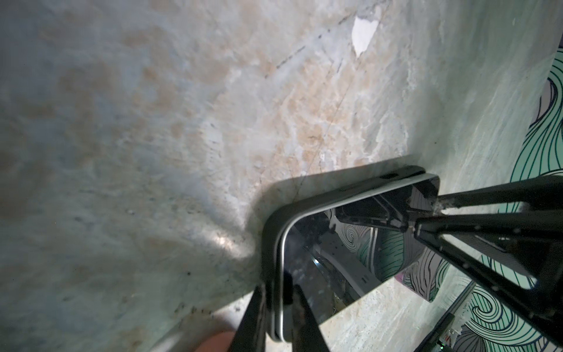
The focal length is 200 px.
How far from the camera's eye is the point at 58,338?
0.06 meters

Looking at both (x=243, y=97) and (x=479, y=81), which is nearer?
(x=243, y=97)

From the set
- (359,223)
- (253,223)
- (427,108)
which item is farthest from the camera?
(427,108)

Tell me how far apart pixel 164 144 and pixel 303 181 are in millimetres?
63

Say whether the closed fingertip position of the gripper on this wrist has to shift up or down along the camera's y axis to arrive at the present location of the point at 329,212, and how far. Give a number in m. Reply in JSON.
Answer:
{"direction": "up", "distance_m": 0.036}

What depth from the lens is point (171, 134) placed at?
6.4 cm

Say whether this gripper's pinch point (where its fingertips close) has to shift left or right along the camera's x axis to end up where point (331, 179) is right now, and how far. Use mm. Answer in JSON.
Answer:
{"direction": "right", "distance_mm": 31}

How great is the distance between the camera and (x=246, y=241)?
9.0 cm

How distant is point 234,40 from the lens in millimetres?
67

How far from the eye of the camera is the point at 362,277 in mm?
125

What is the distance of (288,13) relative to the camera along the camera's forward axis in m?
0.07

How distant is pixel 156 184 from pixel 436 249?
0.556 feet

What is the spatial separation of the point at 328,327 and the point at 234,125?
159 millimetres

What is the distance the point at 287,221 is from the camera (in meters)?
0.09

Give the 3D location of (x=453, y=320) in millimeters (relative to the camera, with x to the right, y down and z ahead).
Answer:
(384, 283, 427)

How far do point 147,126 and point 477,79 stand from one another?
0.28m

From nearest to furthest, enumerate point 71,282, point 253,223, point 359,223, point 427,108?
point 71,282 < point 253,223 < point 359,223 < point 427,108

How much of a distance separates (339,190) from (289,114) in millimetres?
51

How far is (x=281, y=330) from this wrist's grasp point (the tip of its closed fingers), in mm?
18

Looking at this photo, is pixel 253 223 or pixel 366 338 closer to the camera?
pixel 253 223

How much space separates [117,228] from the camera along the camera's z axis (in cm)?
6.2

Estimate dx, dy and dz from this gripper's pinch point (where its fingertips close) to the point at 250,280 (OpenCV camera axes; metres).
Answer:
(-0.013, -0.005, 0.003)

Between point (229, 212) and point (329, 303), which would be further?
point (329, 303)

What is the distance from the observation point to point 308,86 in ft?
0.29

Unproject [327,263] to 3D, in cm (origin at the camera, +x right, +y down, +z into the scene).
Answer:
(2.7, 4.0, 10.4)

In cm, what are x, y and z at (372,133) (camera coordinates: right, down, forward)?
(5.9, -2.7, 12.1)

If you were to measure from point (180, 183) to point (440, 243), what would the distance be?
161 mm
